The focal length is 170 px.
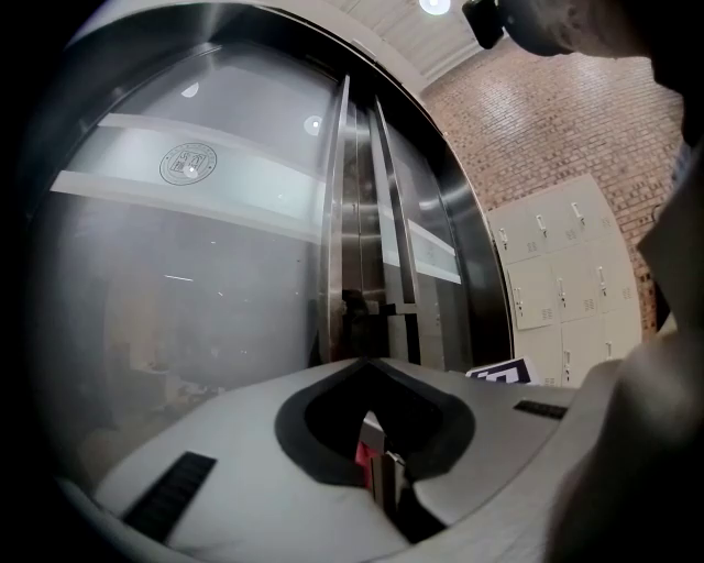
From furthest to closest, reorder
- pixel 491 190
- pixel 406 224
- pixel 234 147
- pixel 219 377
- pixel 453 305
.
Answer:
pixel 491 190 → pixel 453 305 → pixel 406 224 → pixel 234 147 → pixel 219 377

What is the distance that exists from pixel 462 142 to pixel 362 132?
1876 millimetres

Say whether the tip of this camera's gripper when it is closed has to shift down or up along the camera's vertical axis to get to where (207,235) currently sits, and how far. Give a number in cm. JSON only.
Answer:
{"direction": "up", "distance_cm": 13.0}

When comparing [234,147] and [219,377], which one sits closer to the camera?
[219,377]

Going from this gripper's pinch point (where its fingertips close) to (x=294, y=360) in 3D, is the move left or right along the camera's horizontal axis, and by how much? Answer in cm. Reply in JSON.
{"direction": "left", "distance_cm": 12.6}

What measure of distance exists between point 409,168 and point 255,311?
3.475ft

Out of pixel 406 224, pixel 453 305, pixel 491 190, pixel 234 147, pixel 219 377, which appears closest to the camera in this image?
pixel 219 377

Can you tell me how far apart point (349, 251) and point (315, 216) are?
0.12 metres

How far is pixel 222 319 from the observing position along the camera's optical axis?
224 millimetres

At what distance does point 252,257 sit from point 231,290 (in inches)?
2.78

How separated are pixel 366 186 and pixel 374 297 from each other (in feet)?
1.21

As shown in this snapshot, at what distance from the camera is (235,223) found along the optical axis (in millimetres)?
264

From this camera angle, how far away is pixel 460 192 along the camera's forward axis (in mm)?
1017

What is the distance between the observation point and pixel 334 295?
26.0cm

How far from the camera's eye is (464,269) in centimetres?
96.8

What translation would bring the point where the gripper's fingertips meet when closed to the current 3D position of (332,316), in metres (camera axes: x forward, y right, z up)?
(0.140, -0.046, -0.003)

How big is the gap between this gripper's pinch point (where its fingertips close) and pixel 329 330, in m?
0.14

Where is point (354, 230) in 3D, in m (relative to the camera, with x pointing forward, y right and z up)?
(0.428, -0.007, 0.131)

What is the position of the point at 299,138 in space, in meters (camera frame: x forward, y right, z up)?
(0.395, -0.174, 0.428)

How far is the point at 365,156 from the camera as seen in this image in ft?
1.82

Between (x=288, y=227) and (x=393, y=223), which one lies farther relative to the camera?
(x=393, y=223)

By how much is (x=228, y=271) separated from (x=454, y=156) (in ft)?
5.31

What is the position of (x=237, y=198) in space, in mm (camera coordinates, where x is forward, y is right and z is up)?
(270, -241, 163)

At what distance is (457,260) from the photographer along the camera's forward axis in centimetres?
96.3

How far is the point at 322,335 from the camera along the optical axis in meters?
0.26

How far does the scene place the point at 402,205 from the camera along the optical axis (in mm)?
478

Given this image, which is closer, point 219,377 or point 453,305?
point 219,377
